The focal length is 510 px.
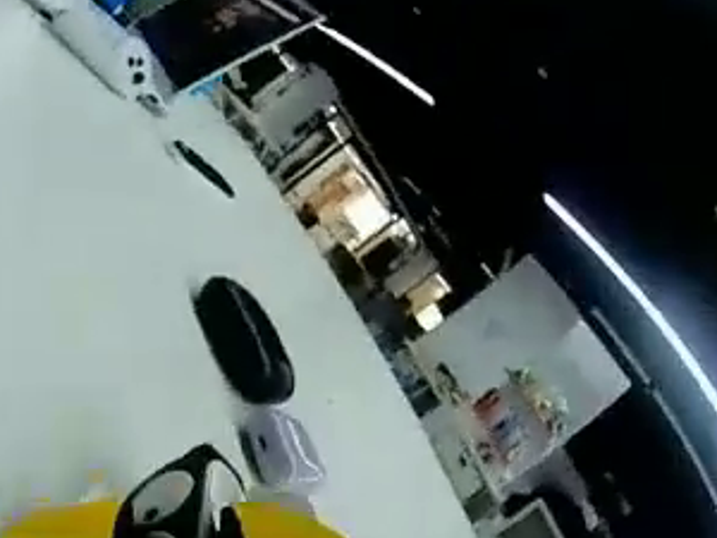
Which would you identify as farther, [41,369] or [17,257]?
[17,257]

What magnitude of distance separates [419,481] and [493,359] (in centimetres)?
461.5

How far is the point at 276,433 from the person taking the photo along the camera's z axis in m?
0.247

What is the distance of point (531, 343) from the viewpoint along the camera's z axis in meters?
4.965

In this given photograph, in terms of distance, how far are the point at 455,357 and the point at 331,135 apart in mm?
2861

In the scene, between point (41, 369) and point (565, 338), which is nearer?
point (41, 369)

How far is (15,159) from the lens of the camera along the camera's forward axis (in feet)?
0.662

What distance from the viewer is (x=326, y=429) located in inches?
15.58

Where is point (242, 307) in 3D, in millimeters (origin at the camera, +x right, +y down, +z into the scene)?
(-71, 24, 302)

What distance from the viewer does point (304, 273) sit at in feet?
2.673

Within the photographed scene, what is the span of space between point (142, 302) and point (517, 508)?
255.5 cm

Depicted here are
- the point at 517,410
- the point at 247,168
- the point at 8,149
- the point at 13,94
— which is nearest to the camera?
the point at 8,149

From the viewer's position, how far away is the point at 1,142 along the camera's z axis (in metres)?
0.197

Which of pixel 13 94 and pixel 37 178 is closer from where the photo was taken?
pixel 37 178

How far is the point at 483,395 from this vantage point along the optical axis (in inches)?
148.99

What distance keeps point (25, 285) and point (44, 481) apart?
8.0 centimetres

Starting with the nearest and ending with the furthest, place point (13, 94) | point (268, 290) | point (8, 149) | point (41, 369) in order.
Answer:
point (41, 369), point (8, 149), point (13, 94), point (268, 290)

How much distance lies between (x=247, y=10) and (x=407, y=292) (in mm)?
5166

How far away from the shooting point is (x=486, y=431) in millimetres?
3619

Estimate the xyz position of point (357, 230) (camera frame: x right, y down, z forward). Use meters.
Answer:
(-0.009, -0.442, 5.949)

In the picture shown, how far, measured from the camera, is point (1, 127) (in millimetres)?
205

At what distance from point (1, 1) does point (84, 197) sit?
0.883 ft

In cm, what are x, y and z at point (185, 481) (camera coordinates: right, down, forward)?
(-4.1, 5.5, 11.6)
